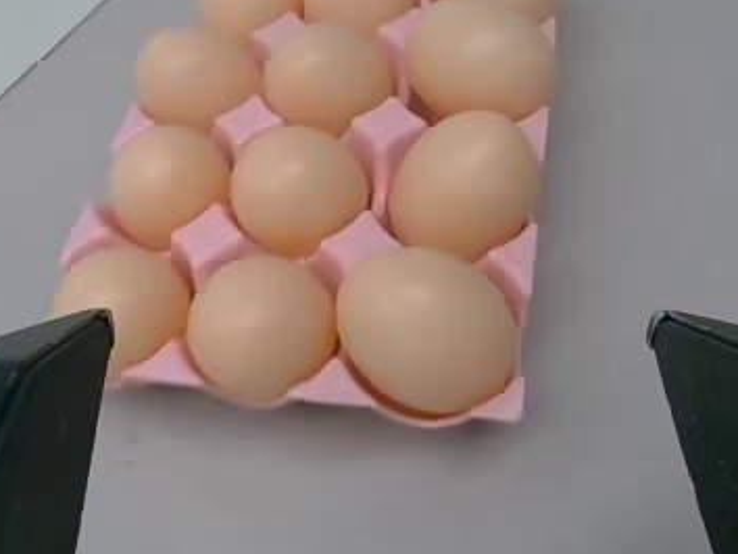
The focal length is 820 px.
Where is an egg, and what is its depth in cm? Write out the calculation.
Location: (426, 330)
Endpoints: (360, 262), (492, 395)
Apparent size = √((492 - 360)² + (395 - 262)²) = 187 px
Physical size ≈ 4.6 cm
Depth = focal length × physical size / apparent size = 820 × 4.6 / 187 = 20.2 cm
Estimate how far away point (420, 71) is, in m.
0.243
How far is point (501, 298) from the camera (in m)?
0.201
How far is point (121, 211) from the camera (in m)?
0.239
